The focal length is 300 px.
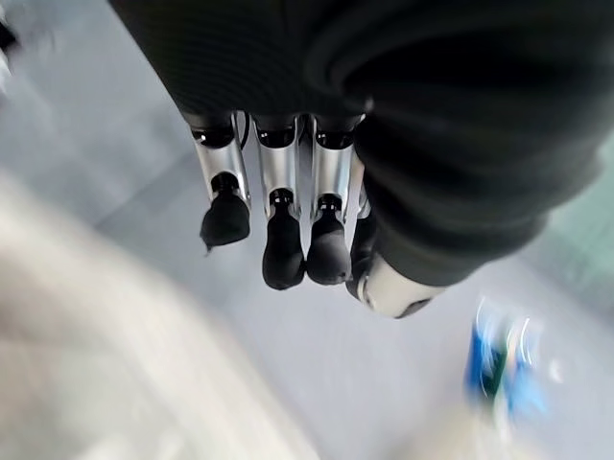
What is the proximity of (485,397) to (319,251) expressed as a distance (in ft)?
0.940

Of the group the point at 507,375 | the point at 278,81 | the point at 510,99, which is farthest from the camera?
the point at 507,375

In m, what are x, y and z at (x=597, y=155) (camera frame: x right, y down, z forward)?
(0.052, -0.017, 0.055)

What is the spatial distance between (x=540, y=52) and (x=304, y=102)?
1.77 inches

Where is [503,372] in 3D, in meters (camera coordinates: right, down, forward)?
(0.196, 0.128, 0.312)

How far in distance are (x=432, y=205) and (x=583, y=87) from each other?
1.19 inches

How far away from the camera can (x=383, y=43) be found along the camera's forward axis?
0.160ft

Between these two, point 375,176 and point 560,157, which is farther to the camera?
point 375,176

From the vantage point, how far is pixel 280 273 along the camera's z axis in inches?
4.89

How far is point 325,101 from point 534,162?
0.143ft

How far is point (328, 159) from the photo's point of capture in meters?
0.127

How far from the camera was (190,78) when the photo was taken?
0.231ft

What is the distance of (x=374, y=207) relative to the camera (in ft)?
0.263

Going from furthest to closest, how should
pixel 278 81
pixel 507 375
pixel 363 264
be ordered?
pixel 507 375, pixel 363 264, pixel 278 81

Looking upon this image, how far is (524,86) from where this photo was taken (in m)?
0.044

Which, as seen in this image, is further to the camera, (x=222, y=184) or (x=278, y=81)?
(x=222, y=184)

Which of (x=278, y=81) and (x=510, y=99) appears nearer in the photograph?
(x=510, y=99)

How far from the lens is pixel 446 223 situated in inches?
2.70

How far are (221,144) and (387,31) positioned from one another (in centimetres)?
9.0

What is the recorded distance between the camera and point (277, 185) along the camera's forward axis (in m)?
0.149

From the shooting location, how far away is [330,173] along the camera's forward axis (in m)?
0.133

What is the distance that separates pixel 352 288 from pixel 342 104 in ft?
0.259

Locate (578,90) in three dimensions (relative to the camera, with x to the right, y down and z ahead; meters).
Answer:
(0.039, -0.023, 0.043)
